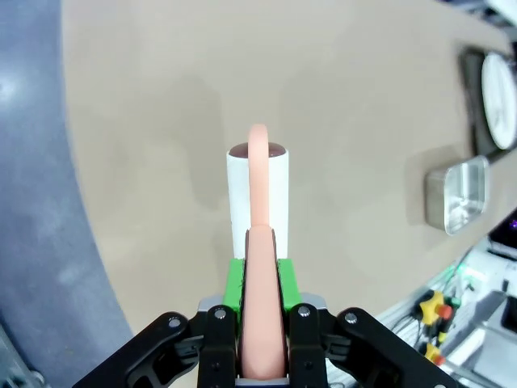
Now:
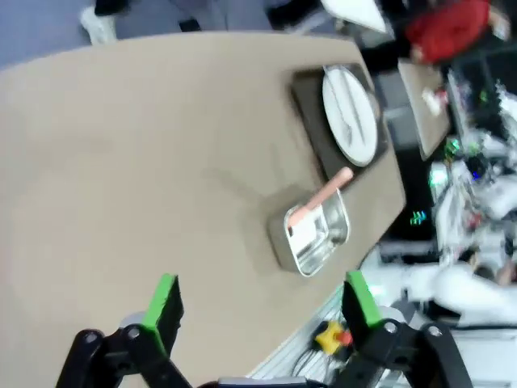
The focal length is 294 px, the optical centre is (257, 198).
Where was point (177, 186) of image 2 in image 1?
[366, 117]
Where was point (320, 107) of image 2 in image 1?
[479, 84]
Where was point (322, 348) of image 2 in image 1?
[422, 317]
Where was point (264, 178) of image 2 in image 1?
[431, 133]
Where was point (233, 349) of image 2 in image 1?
[370, 286]
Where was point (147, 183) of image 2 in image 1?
[343, 107]
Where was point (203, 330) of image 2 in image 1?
[355, 258]
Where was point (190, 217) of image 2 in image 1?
[372, 148]
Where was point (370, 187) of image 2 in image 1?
[503, 173]
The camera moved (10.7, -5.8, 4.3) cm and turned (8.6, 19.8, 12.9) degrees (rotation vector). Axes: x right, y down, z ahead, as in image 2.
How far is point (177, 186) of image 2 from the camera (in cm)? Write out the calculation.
Match in image 1: (366, 117)
Lens distortion: too large to triangulate
Depth by eye ≈ 41.7 cm
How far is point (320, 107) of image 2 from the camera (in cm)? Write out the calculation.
Match in image 1: (479, 84)
Lens distortion: too large to triangulate
Depth by eye ≈ 67.1 cm
